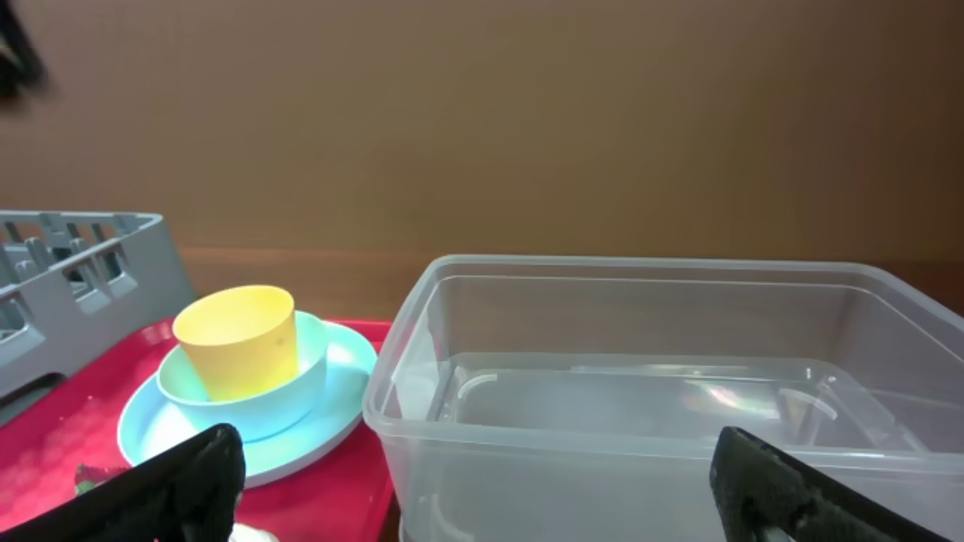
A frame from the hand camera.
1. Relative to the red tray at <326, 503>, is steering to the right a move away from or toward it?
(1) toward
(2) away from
2
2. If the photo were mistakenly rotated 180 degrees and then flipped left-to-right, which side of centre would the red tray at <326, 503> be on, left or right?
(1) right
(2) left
2
